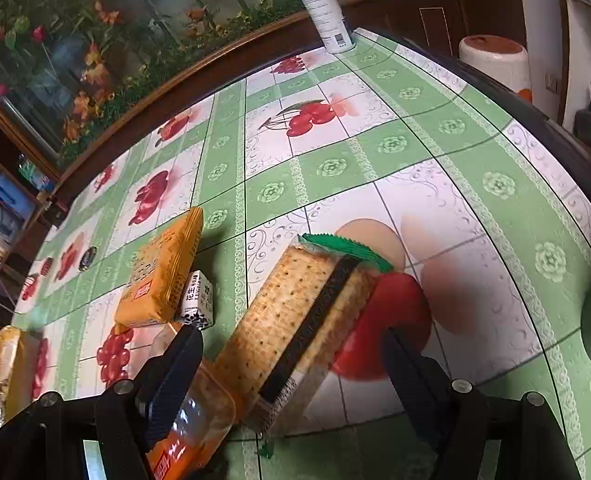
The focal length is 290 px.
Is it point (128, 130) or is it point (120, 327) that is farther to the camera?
point (128, 130)

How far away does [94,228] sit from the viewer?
352mm

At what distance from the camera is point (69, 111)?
918 mm

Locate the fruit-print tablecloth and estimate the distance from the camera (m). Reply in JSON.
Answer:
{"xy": [445, 175], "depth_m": 0.161}

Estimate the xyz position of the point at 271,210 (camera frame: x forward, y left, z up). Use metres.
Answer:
(0.203, 0.017, 0.021)

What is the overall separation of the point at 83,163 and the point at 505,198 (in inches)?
59.60

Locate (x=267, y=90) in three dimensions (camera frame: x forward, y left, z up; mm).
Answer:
(351, 37, 204)

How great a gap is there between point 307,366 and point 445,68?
0.272m

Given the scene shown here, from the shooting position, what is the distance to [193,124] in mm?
395

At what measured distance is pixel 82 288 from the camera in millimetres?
272

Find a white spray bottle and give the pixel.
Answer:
(322, 3)

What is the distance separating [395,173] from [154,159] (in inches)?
13.98

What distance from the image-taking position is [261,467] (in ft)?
0.341

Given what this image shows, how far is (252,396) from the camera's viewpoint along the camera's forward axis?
109 mm

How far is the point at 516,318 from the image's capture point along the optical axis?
0.324 feet

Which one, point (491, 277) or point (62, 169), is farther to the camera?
point (62, 169)

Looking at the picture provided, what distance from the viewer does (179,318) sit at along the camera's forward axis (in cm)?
15.3

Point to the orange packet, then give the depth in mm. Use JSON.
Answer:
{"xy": [190, 424], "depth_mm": 97}

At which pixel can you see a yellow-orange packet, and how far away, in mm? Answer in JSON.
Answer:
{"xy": [161, 276], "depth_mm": 152}

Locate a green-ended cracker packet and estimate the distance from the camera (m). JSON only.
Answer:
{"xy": [305, 313], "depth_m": 0.123}

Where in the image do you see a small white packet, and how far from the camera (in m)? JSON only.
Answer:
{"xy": [198, 300], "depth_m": 0.156}

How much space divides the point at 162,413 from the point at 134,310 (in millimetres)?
107
